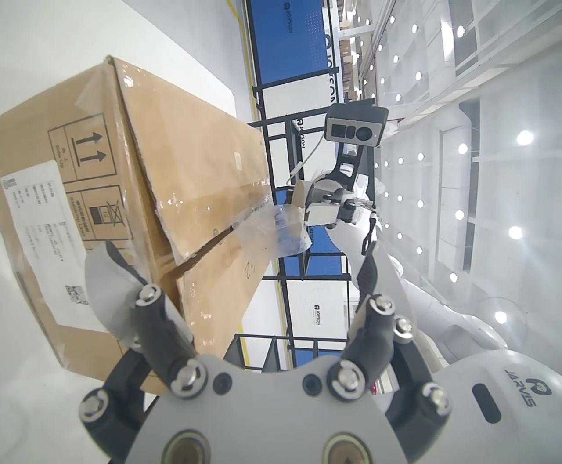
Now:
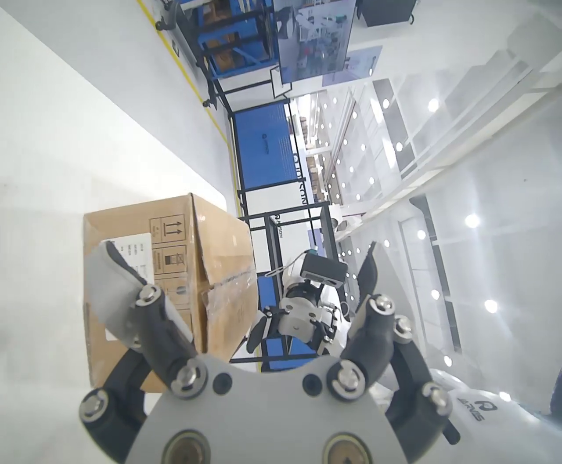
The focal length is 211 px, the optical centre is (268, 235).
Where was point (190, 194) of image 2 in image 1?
[109, 60]
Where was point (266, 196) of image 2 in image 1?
[288, 95]
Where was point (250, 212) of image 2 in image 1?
[268, 116]
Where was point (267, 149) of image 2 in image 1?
[288, 25]
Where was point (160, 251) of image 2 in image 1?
[80, 199]
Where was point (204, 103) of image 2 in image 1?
out of view
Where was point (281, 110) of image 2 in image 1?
out of view
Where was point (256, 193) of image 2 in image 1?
[276, 90]
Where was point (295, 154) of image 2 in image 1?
[327, 35]
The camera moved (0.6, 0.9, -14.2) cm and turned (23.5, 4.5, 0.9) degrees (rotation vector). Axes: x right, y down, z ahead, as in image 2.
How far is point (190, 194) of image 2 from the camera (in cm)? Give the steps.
Match in image 1: (109, 60)
Lens distortion: too large to triangulate
Depth by eye ≈ 26.1 cm
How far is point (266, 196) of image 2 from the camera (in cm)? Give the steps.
Match in image 1: (288, 95)
Lens distortion: small
Corrected for the turn = (288, 95) rotated by (-23.5, -4.5, -0.9) degrees = (268, 198)
Parallax in x = 268 − 266 = 2 px, too small to triangulate
Depth by eye ≈ 334.2 cm
